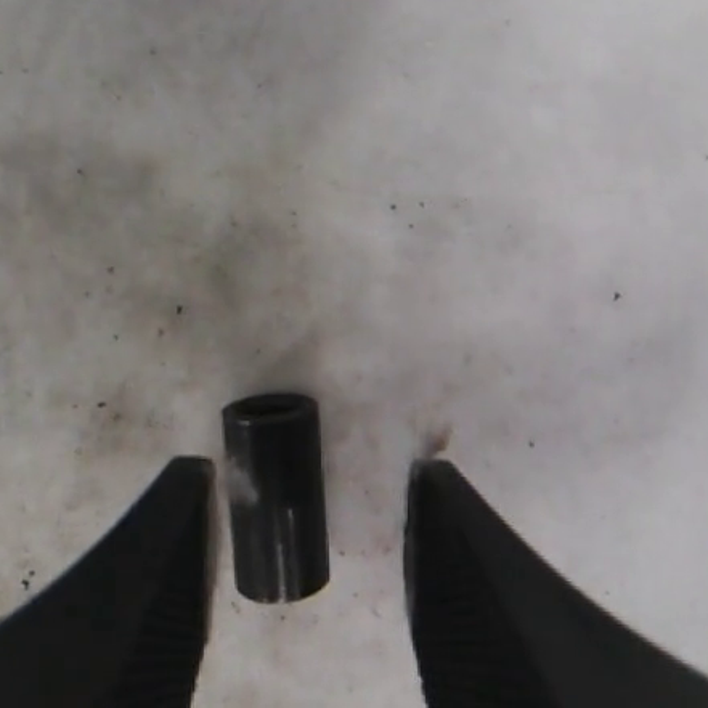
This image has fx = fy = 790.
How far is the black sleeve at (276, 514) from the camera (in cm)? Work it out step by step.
True span ≈ 3.7 cm
Edge pixels: (269, 394), (282, 600)
Span in the image = √((282 − 269)² + (600 − 394)²) = 206 px
Depth = focal length × true span ÷ span in the image = 790 × 3.7 ÷ 206 = 14.2 cm
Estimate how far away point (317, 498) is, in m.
0.147
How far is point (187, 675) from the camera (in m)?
0.102
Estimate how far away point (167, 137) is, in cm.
14.9
